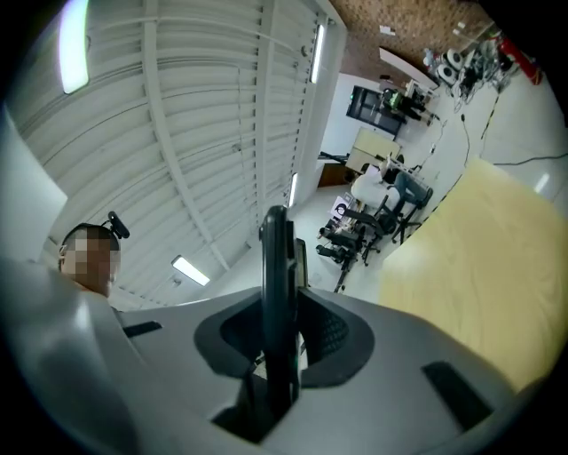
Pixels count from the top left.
Input: Which of the surface at 345,253 and the surface at 366,132 is at the greater distance from the camera?
Output: surface at 366,132
Input: How far into the scene is the surface at 203,159, counting from the camera (m)? Just the number.
Output: 1.61
Input: Which one is more in the foreground, the surface at 331,139 or the surface at 273,164?
Output: surface at 273,164
Input: dist the surface at 366,132 to the surface at 336,248 (m)? Just the number.
Output: 4.54
Input: Tell me the distance between the camera and the surface at 261,211. I need it in m. Just the number.
Output: 3.58
Input: distance the surface at 203,159 and the surface at 273,164
I need it in m. Just the number.
Output: 1.80
Input: Depth of the surface at 336,248 from the viewer (m)? Just the number.
Output: 3.56
Input: Estimate the true distance between the surface at 345,253 and the surface at 331,139. I need it in m. Just the number.
Output: 6.79
